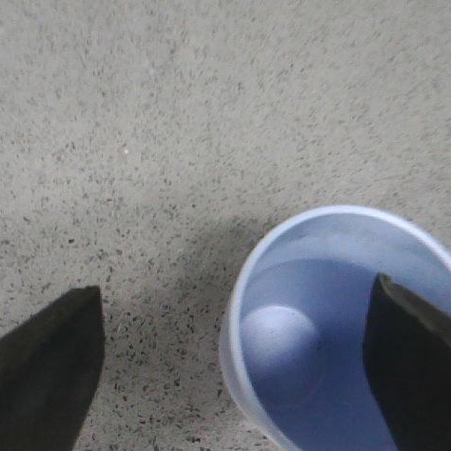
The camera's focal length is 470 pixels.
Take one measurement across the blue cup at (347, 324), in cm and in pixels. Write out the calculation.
Physical size ~ 7.9 cm
Opposite edges: (263, 431), (422, 231)
Apparent size = sqrt((422 - 263)**2 + (431 - 231)**2) = 256 px
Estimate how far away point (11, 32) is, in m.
0.281
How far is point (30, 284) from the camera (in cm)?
22.8
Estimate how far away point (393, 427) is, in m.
0.101
